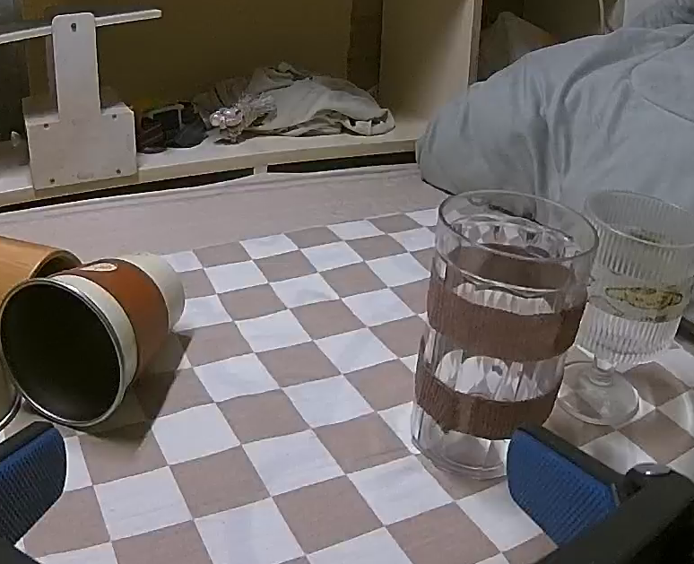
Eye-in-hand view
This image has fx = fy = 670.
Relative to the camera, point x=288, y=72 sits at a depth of 37.3 in.
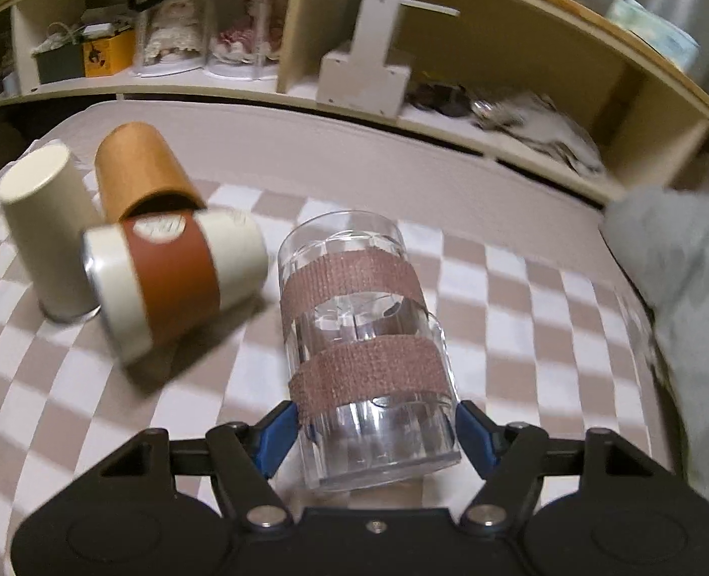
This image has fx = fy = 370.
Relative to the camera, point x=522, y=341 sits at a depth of 10.2 in.
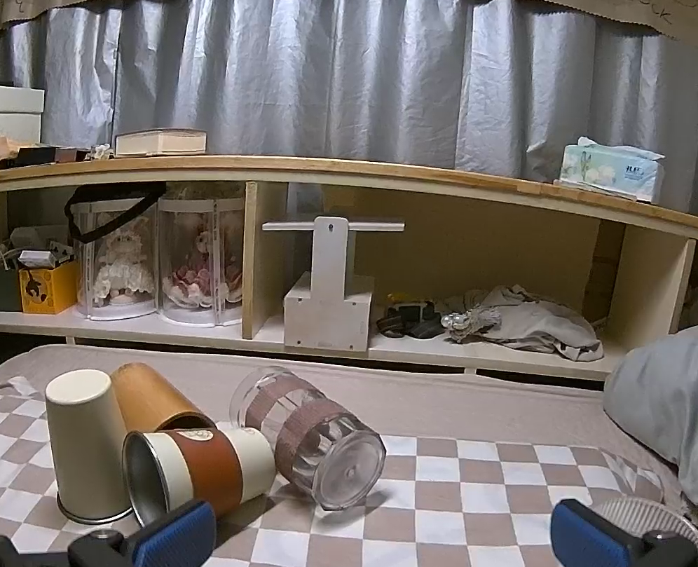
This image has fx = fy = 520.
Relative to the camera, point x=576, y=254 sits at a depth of 39.2 in.
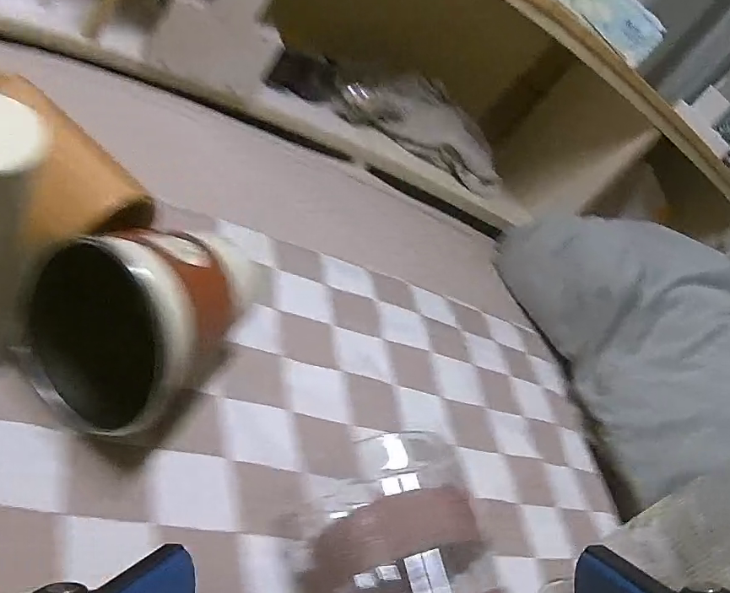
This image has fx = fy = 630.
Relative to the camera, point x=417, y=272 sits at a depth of 25.9 in.
